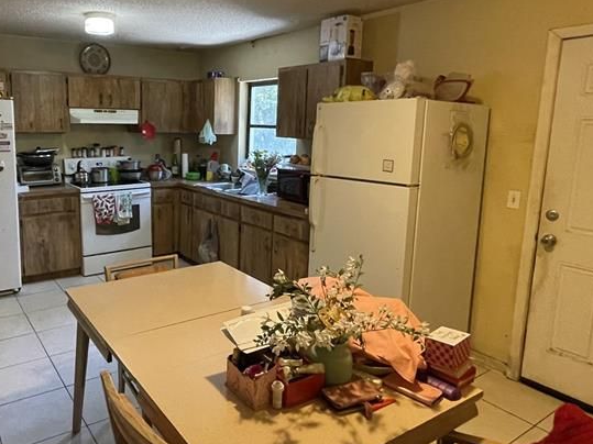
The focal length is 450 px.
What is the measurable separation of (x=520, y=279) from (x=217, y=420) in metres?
2.37

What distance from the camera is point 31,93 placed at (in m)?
3.87

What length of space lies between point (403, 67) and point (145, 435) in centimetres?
262

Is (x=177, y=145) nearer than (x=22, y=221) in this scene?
No

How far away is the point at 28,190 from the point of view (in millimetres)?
3799

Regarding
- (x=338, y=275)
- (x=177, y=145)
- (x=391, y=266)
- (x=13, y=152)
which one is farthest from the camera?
(x=177, y=145)

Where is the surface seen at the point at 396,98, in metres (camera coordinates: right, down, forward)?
(0.56, -0.75, 2.81)

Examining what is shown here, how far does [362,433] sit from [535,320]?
211 cm

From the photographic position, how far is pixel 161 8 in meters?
3.05

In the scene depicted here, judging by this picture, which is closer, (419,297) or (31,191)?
(419,297)

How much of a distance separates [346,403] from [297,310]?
286mm

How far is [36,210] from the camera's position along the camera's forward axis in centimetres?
379

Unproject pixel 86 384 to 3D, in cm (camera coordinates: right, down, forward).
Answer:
(-127, 97, 254)

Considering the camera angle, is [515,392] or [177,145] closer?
[515,392]

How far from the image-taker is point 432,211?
284 cm

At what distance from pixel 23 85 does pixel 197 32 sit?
70.1 inches

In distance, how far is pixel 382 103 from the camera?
2.73 metres

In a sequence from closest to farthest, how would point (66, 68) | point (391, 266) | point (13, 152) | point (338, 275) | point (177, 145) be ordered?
point (338, 275)
point (391, 266)
point (13, 152)
point (66, 68)
point (177, 145)

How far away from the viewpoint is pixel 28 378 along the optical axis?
8.23 ft

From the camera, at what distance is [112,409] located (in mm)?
1191

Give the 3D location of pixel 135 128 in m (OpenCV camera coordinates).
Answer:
(-1.88, -1.10, 4.85)

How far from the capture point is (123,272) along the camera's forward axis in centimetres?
233

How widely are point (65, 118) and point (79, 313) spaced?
3.11 metres
